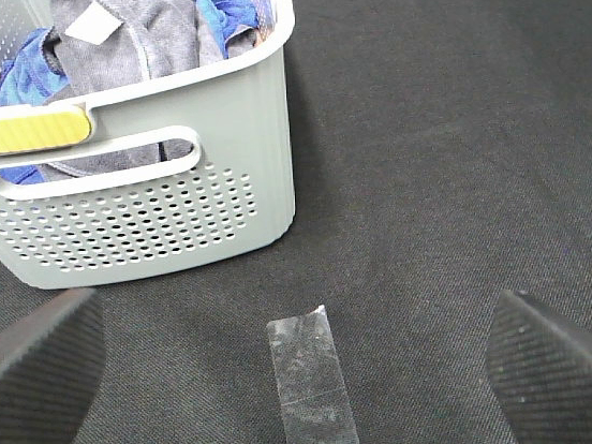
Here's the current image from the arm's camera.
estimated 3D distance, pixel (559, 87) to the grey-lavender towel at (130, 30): 409 millimetres.
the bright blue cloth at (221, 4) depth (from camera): 590 millimetres.
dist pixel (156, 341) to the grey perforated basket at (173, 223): 90 millimetres.
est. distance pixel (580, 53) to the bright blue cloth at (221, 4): 393 millimetres.
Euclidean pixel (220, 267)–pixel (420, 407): 179 millimetres.
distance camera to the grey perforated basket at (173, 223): 367 millimetres.
